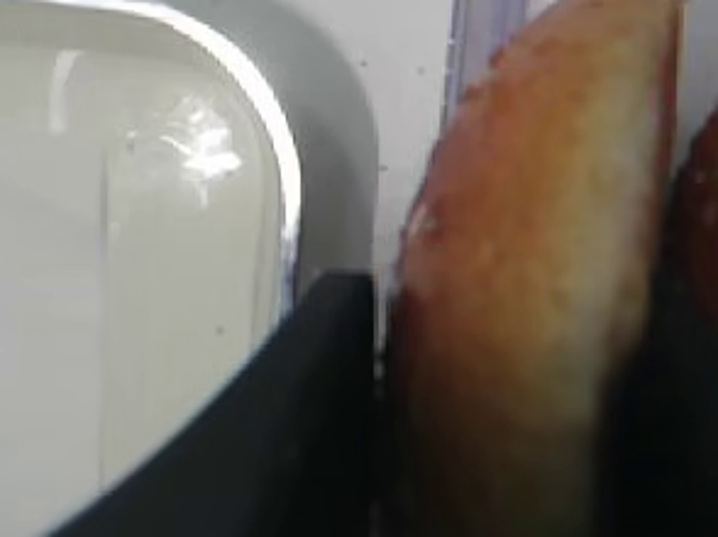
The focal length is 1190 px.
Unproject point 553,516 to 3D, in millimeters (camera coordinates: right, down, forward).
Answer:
(16, 20, 98)

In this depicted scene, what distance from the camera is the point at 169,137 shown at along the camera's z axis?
0.649 ft

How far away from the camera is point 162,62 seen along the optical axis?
194mm

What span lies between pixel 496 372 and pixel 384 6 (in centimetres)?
10.5

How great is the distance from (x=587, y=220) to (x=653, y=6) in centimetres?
3.0

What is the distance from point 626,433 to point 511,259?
18 mm

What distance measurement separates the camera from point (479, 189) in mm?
105

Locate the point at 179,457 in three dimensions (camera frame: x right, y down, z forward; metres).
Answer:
(-0.012, 0.013, 0.087)

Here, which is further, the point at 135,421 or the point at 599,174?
the point at 135,421

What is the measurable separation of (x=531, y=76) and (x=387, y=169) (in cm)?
8.8

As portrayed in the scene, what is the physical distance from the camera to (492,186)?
0.104 metres

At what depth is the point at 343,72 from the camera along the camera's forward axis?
194mm

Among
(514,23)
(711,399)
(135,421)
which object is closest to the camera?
(711,399)

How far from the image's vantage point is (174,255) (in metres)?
0.202

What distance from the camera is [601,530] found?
0.100 meters

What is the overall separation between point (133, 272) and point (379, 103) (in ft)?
0.161

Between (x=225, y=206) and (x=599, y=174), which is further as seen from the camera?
(x=225, y=206)

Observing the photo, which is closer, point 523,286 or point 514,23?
point 523,286

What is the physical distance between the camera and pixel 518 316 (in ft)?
0.324

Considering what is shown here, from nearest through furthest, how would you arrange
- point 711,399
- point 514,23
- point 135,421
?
point 711,399 → point 514,23 → point 135,421

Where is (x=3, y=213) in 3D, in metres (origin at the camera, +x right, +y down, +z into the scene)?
(-0.058, -0.010, 0.205)

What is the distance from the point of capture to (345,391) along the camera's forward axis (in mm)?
101

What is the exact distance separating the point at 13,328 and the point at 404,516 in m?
0.117
